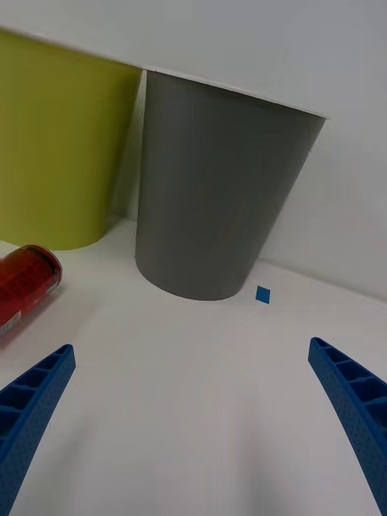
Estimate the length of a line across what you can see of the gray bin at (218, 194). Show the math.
Real span: about 22.6 cm
Edges: (177, 295), (237, 91)
Span in pixels = sqrt((237 - 177)^2 + (295 - 91)^2) = 213 px
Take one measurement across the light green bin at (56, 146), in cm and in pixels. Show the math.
Real span: about 22.6 cm
Edges: (71, 50), (71, 249)
Span in pixels = 249 - 50 = 199 px
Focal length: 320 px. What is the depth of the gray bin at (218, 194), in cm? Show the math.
Depth = focal length * real span / span in pixels = 320 * 22.6 / 213 = 34.0 cm
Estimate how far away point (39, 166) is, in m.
0.34
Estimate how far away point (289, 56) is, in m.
0.39
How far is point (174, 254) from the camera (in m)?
0.36
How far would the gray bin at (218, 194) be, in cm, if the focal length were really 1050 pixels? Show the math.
Depth = focal length * real span / span in pixels = 1050 * 22.6 / 213 = 111.4 cm
